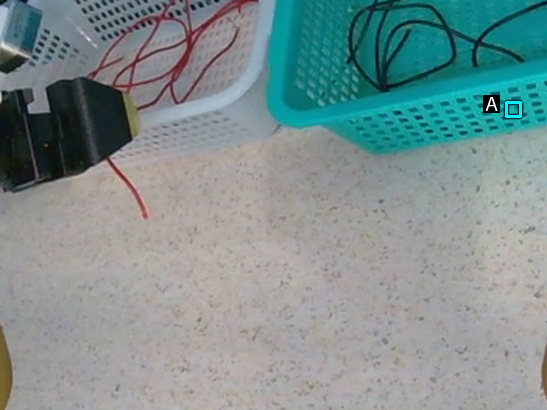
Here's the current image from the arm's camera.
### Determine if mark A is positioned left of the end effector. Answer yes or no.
no

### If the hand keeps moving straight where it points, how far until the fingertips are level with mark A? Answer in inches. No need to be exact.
12

